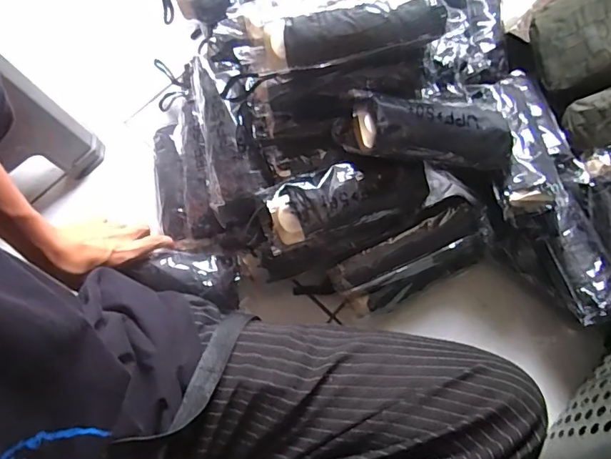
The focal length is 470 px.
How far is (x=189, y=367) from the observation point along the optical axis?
16.83 inches

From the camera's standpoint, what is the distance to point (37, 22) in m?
1.79

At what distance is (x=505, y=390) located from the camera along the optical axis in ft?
1.38

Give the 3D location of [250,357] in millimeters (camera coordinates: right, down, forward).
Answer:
(-51, 117, 434)

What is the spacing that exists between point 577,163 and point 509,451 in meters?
0.34

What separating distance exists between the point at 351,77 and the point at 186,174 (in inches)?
9.09

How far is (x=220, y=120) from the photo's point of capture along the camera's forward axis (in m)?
0.53

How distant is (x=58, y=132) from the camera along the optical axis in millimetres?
580

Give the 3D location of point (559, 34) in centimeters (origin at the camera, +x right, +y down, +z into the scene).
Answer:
(31.7, -24.3, 59.2)

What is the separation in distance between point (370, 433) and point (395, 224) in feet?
0.73

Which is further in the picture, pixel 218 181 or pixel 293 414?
pixel 218 181

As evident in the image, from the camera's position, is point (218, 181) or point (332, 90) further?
point (218, 181)

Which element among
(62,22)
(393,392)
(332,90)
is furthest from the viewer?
(62,22)

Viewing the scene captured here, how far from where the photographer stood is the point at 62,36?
1836mm

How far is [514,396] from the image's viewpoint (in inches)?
16.43

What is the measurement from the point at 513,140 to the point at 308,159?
0.748ft

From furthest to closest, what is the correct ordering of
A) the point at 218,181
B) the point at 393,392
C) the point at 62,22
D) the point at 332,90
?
the point at 62,22
the point at 218,181
the point at 332,90
the point at 393,392

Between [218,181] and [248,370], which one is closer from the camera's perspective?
[248,370]

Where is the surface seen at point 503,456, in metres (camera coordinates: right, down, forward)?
(0.165, 0.189, 0.394)

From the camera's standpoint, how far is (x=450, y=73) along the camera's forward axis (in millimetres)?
503

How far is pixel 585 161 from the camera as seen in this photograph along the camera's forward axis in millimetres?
551

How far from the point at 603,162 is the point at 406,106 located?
258 millimetres

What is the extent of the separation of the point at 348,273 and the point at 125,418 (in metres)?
0.27
